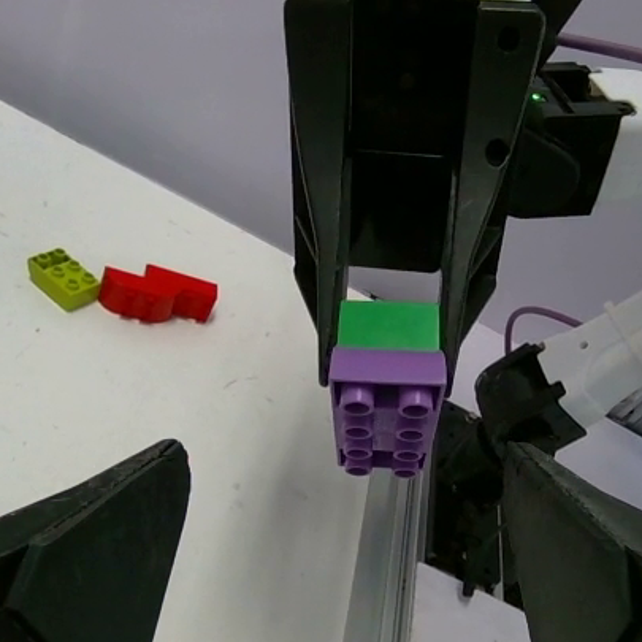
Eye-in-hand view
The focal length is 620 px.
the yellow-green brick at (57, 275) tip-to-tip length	54 mm
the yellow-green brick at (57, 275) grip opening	36 mm
